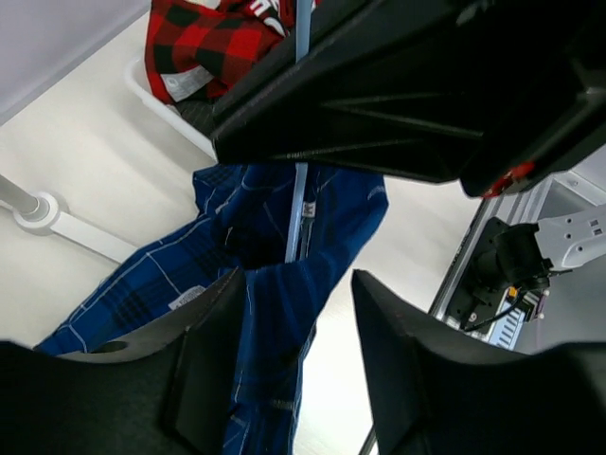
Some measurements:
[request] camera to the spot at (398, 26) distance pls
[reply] 8.4 cm
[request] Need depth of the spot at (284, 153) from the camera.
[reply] 11.8 cm
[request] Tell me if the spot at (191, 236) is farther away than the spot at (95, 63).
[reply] no
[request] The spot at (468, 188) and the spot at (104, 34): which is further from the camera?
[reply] the spot at (104, 34)
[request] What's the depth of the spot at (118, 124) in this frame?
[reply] 59.4 cm
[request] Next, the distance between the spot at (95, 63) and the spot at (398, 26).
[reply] 70.7 cm
